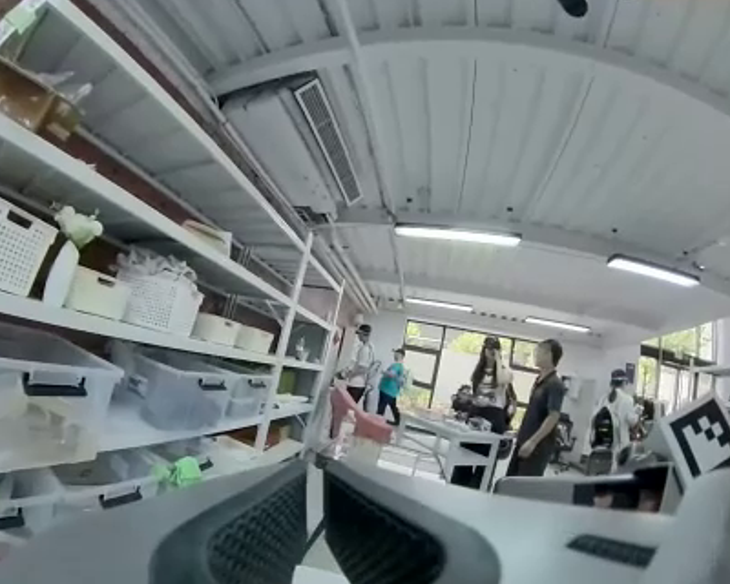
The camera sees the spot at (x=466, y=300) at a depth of 16.3 feet.
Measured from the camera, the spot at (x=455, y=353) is 18.0 feet away.
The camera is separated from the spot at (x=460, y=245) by 11.9 feet.
